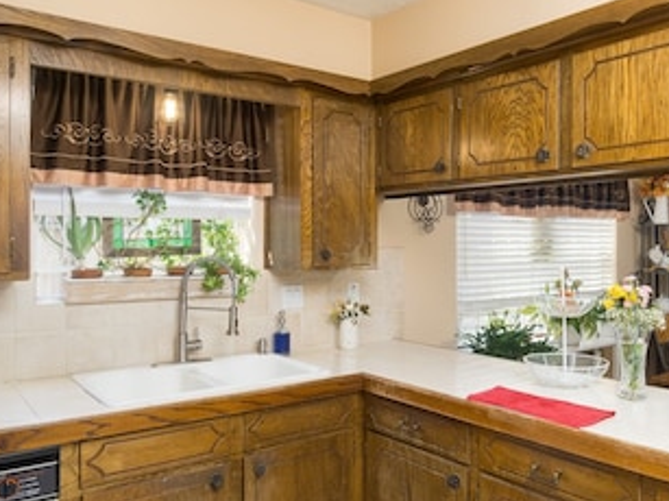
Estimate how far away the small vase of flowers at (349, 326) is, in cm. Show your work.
Endpoints: (357, 297), (338, 347)
Physical size: about 27.5 cm
Size in pixels = sqrt((357 - 338)^2 + (347 - 297)^2) = 53 px
Focal length: about 620 px
Distance from the camera = focal length * physical size / size in pixels = 620 * 27.5 / 53 = 321.7 cm
